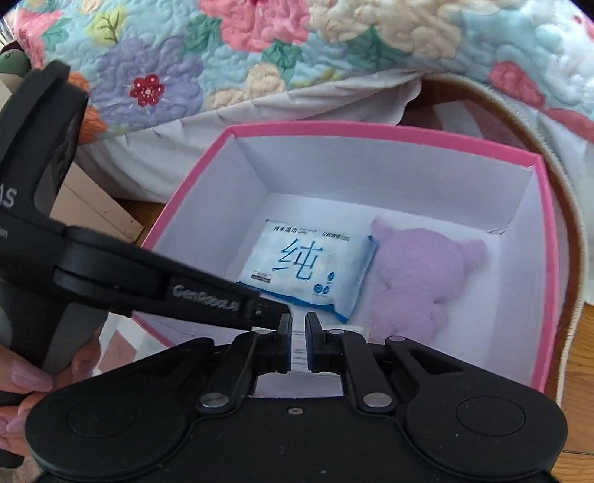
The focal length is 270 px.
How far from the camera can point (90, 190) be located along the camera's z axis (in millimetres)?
311

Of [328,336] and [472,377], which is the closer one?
[472,377]

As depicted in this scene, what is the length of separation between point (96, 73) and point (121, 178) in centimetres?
19.9

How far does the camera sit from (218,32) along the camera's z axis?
0.222 metres

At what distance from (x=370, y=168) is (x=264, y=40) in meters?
0.176

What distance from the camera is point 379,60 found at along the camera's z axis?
0.182 meters

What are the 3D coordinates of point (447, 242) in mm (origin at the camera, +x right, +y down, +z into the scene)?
(123, -12, 199)

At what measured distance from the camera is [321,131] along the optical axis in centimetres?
21.2

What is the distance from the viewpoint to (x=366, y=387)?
62 millimetres

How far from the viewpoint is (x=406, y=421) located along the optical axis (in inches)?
1.88

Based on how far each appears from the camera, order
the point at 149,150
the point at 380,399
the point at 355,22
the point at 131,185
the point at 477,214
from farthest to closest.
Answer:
1. the point at 131,185
2. the point at 149,150
3. the point at 477,214
4. the point at 355,22
5. the point at 380,399

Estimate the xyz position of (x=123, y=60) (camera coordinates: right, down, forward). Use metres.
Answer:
(-0.205, -0.234, 0.216)

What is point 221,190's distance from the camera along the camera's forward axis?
27.1 cm

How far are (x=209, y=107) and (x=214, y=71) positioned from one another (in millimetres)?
47

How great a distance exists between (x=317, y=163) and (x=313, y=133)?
0.038 metres

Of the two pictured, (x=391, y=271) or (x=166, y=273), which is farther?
(x=391, y=271)

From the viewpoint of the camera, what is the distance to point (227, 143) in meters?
0.258

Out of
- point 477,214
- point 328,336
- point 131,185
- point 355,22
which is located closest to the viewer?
point 328,336

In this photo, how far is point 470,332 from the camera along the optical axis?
0.624 ft

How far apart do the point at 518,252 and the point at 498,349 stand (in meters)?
0.076

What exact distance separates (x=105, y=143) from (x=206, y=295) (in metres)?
0.401

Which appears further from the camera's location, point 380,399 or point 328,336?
point 328,336

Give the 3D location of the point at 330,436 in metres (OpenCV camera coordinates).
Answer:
(0.007, 0.036, 0.047)
